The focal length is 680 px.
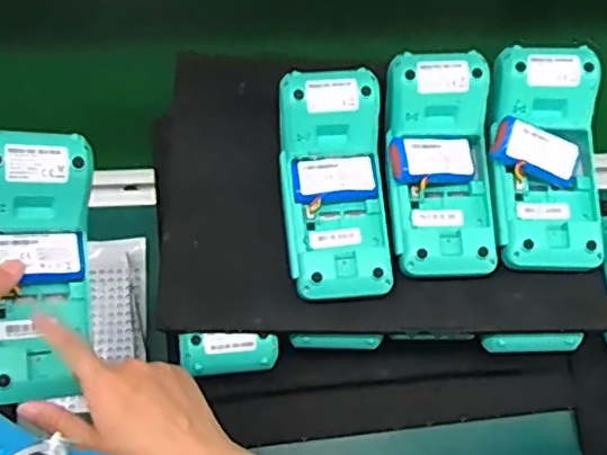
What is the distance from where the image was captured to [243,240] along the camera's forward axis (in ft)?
1.803

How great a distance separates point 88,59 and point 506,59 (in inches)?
19.52

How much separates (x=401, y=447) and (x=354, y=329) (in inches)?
6.08

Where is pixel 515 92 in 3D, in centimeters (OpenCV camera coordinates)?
(16.7, -10.6, 54.4)

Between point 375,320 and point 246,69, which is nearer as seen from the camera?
point 375,320

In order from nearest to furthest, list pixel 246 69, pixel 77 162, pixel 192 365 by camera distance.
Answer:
pixel 77 162 < pixel 192 365 < pixel 246 69

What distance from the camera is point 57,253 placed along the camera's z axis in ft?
1.520

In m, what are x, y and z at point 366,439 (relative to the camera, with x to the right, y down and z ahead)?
(0.057, 0.192, 0.617)

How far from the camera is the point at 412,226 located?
1.745 feet

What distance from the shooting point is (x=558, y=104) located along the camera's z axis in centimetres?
54.6

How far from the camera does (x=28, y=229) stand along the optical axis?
0.456 meters

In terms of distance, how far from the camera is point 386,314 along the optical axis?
0.532 meters

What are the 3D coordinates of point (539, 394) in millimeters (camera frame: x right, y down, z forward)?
(218, 154, 634)

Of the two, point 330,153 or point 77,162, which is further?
point 330,153

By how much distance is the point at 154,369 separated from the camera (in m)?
0.405

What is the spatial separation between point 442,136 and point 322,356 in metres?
0.212

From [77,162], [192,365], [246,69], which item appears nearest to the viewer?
[77,162]

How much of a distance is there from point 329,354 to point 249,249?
4.84 inches

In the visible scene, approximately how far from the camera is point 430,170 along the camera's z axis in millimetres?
528

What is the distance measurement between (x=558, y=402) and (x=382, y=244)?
0.813 feet

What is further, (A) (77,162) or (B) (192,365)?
(B) (192,365)

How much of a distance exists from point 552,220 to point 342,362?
0.212 m

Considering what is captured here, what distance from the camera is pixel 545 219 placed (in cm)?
53.6
